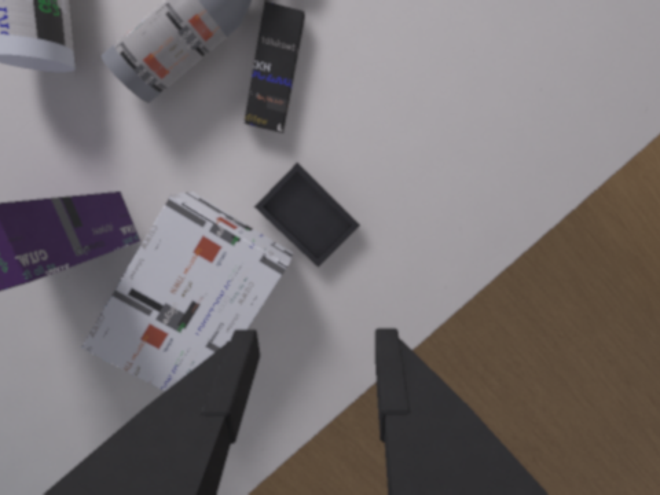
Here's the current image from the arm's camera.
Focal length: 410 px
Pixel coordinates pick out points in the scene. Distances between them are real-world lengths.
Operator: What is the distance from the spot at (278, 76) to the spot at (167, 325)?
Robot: 10.3 inches
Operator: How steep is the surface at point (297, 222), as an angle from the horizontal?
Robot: 0 degrees
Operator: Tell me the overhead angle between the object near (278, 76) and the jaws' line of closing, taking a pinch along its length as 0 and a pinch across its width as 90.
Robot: 77 degrees
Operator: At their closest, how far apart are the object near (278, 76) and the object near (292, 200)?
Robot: 1.3 inches
